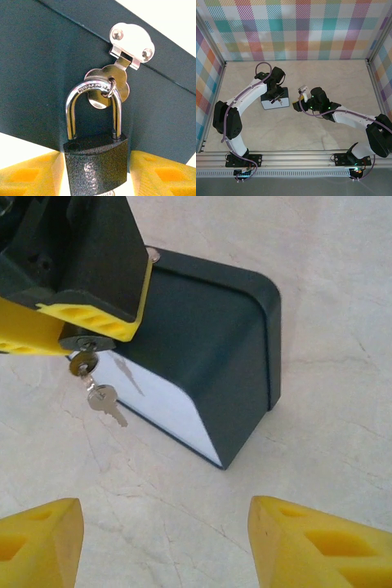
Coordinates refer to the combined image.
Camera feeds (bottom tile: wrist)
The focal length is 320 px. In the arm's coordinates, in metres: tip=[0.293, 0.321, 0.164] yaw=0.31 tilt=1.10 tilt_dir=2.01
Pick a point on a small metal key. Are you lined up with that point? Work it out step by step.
Small metal key: at (100, 398)
Where the gripper would land if lowered vertically: (221, 574)
Offset right in the picture: about -0.042 m
Offset up in the picture: about 0.071 m
Picture right, in the arm's axes = (cos(yaw), sin(yaw)) = (cos(0.31), sin(0.31)) = (0.952, 0.305)
Picture up, in the arm's axes = (-sin(yaw), cos(yaw)) = (-0.305, 0.952)
Move = offset right * picture right + offset up * picture up = -0.042 * (0.952, 0.305) + 0.071 * (-0.305, 0.952) = (-0.062, 0.055) m
Target = tip + move = (0.293, 0.321) + (-0.062, 0.055) = (0.231, 0.376) m
Distance to move = sqrt((-0.062)^2 + 0.055^2) = 0.083 m
Lined up (within 0.02 m)? 0.083 >= 0.02, so no
